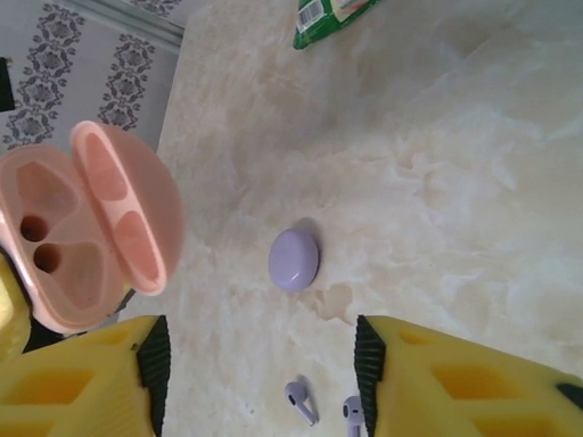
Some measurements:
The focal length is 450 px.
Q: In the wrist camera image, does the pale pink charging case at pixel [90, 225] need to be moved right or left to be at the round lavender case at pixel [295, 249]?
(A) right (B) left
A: (A)
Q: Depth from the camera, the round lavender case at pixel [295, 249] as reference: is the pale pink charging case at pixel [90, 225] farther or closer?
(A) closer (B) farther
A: (A)
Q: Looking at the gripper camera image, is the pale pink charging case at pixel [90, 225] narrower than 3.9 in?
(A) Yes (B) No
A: (A)
